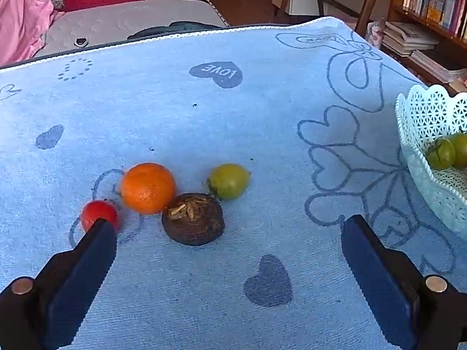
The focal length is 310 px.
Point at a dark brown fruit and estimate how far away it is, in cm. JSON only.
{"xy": [193, 217], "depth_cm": 19.6}
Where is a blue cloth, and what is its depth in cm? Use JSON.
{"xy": [247, 344], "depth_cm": 15.0}
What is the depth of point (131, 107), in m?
0.328
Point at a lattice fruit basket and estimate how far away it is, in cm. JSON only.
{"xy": [429, 113], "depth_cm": 27.0}
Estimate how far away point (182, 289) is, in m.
0.177
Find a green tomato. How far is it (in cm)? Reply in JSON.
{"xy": [227, 180], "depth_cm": 22.5}
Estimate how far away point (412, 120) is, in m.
0.258
